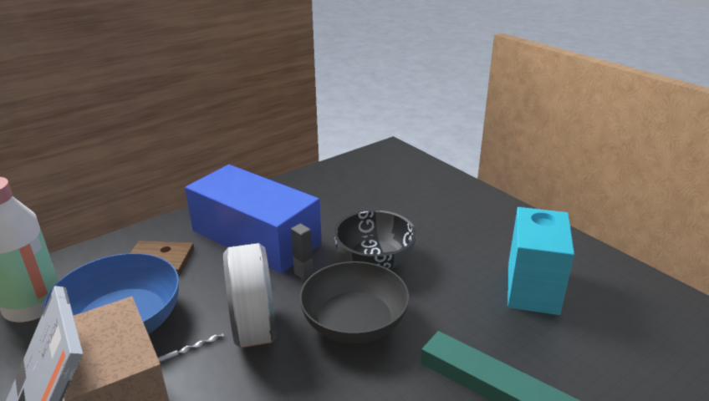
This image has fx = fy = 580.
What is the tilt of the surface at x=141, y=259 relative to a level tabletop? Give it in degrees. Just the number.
82
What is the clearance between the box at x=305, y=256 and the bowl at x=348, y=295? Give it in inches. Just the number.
1.1
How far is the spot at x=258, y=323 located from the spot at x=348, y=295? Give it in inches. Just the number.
4.5
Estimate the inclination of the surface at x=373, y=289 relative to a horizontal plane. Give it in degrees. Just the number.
46
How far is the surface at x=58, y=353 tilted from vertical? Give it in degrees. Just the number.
33
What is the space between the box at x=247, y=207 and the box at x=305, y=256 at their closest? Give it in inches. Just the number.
0.4
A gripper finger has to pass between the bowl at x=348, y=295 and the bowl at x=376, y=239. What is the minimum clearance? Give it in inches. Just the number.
0.2
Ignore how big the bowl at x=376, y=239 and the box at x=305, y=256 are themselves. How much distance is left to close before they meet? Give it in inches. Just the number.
1.0
